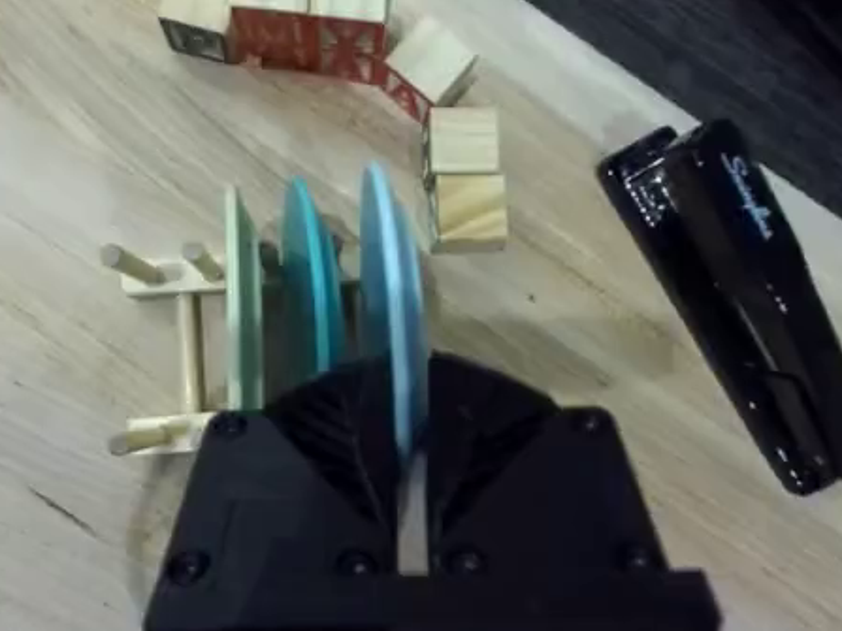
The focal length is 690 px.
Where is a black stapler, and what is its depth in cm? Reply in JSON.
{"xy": [737, 294], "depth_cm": 29.9}
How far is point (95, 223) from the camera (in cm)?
30.8
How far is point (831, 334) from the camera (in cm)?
28.4
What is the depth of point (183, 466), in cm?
30.3
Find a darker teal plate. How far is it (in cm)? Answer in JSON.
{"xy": [307, 268], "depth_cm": 21.6}
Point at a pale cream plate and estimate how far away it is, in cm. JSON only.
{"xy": [238, 277], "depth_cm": 20.7}
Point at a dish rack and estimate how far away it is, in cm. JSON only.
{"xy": [191, 353], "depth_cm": 30.2}
